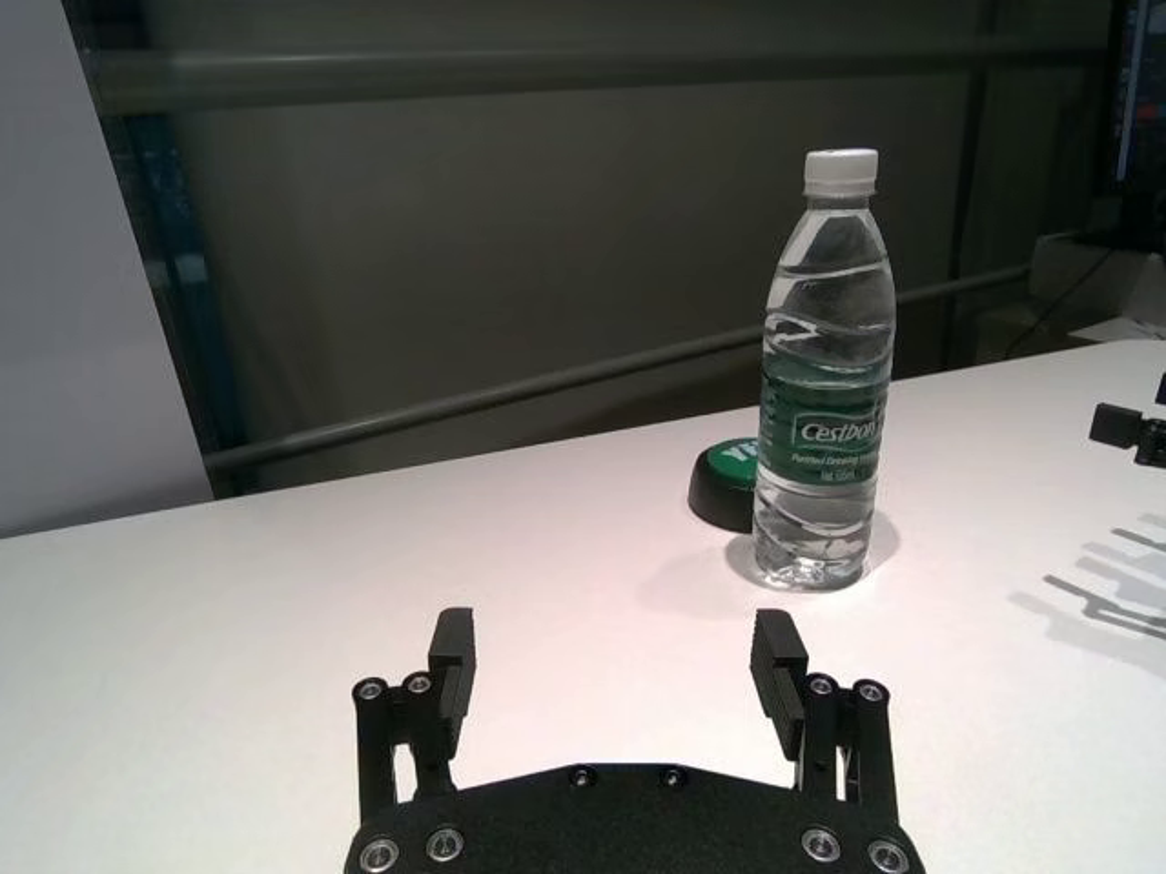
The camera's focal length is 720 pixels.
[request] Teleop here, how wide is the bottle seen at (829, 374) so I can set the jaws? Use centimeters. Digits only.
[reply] 6.4
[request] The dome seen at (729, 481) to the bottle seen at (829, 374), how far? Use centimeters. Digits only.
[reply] 13.0
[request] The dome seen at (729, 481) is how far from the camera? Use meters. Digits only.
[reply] 0.470
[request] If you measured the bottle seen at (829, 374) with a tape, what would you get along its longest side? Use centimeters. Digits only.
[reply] 23.6
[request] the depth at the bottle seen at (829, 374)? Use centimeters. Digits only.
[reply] 35.8
